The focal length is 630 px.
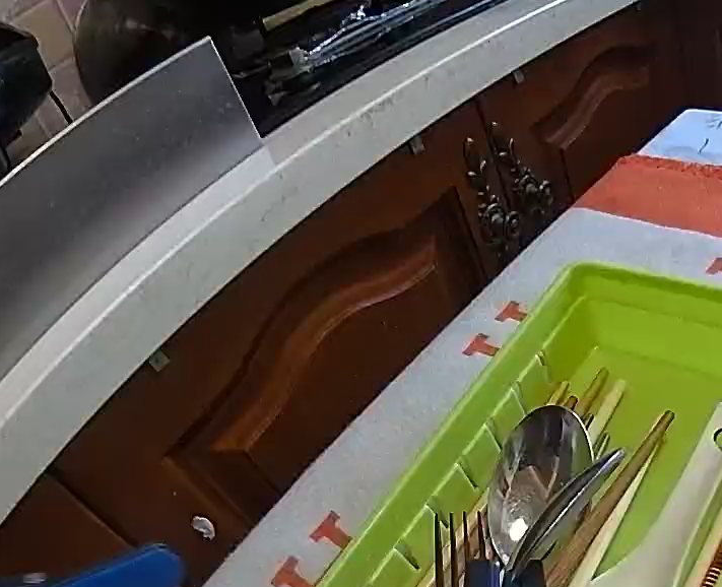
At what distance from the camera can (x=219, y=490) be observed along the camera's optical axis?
0.415 metres

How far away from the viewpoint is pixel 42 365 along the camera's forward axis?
31.8 centimetres

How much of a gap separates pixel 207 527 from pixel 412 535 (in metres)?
0.240

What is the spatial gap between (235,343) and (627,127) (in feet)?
1.661

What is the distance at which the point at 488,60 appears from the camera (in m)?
0.467

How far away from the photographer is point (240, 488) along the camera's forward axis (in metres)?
0.427

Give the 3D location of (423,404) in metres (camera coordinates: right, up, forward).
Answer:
(0.031, -0.055, 0.304)

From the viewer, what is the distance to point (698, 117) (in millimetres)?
454

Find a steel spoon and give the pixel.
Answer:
[568, 505]

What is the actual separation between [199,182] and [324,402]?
0.186 meters

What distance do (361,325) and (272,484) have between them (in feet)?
0.444

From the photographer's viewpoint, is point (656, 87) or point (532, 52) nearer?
point (532, 52)

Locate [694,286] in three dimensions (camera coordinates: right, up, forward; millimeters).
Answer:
(135, 7, 231)

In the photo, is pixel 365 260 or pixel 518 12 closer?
pixel 365 260

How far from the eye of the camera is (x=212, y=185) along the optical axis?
1.355ft

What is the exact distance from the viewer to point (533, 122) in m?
0.549

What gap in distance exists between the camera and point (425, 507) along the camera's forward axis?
0.720ft

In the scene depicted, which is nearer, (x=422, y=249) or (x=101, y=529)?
(x=101, y=529)
